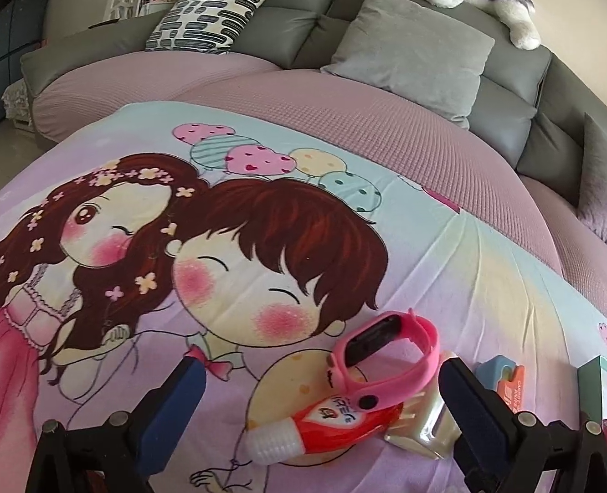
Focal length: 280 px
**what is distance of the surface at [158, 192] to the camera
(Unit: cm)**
18.8

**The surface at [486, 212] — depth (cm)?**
32.4

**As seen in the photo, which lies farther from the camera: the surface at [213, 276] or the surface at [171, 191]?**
surface at [171, 191]

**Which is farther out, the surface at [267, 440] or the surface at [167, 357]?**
surface at [167, 357]

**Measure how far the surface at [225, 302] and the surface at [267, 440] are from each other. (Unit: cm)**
7.7

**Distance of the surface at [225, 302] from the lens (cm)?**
14.8

